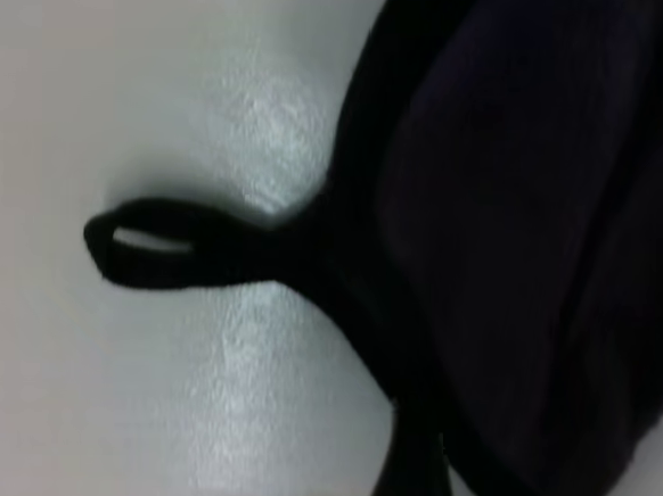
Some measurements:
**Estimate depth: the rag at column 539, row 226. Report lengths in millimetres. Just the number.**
162

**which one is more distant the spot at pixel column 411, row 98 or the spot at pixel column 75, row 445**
spot at pixel column 75, row 445

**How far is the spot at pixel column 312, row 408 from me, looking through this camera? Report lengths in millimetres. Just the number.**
186

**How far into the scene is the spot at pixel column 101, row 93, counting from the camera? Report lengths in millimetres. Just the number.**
164

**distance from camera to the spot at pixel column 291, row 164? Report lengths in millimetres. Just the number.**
170

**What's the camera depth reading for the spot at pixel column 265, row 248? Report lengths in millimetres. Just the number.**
169

